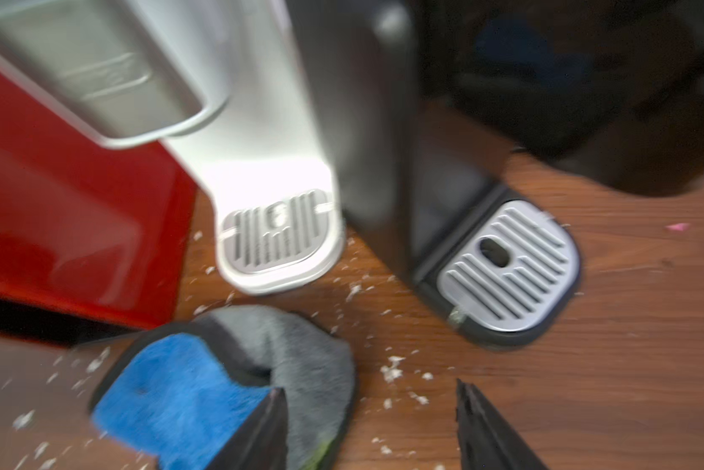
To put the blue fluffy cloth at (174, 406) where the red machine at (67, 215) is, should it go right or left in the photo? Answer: left
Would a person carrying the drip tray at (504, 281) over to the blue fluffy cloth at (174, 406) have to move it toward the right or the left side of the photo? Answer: left
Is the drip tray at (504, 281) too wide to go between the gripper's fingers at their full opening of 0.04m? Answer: yes
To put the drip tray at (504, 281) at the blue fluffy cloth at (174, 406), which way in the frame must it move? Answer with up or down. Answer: down
